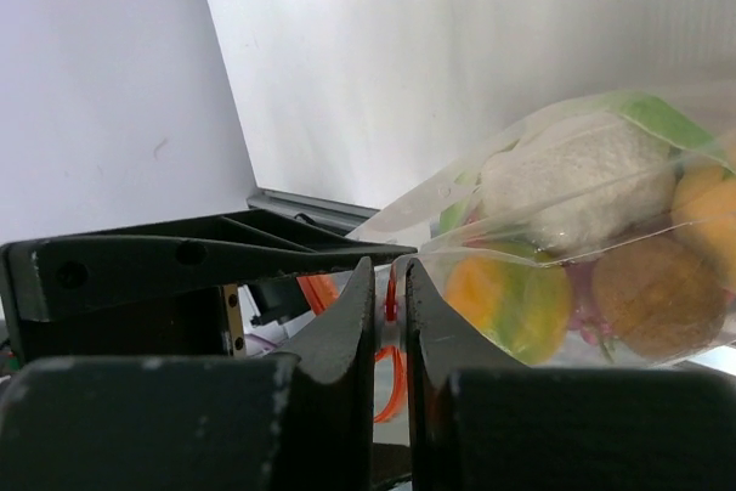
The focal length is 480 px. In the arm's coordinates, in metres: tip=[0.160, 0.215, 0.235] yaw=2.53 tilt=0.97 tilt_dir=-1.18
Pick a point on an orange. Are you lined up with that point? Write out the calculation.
Orange: at (726, 213)
Going straight down, the gripper lands at: (626, 194)
Offset right in the image ~ 0.041 m
Offset up in the image ~ -0.002 m
Image right, in the arm's axes = (cos(yaw), sin(yaw)) = (cos(2.53), sin(2.53)) = (-0.819, 0.574)
Image up, in the arm's axes = (-sin(yaw), cos(yaw)) = (-0.574, -0.819)
Move = offset right * image right + offset up * image up = 0.041 * (-0.819, 0.574) + (-0.002) * (-0.574, -0.819) = (-0.032, 0.025) m
Goal = tip + move = (0.160, 0.215) + (-0.032, 0.025) = (0.128, 0.240) m
Length of the move = sqrt((-0.032)**2 + 0.025**2) = 0.041 m
Lined up (within 0.02 m)? 0.041 >= 0.02, so no
